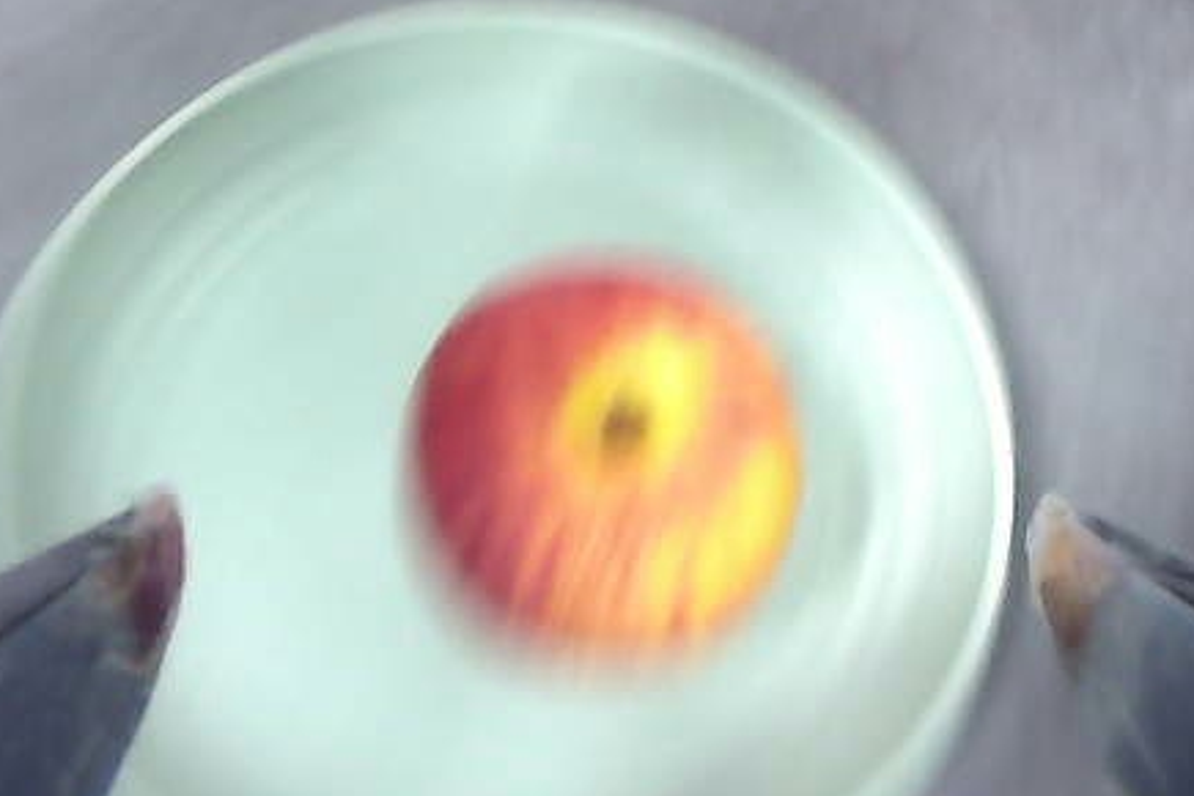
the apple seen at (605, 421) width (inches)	2.4
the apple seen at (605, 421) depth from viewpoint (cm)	19.4
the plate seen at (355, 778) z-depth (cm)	23.8
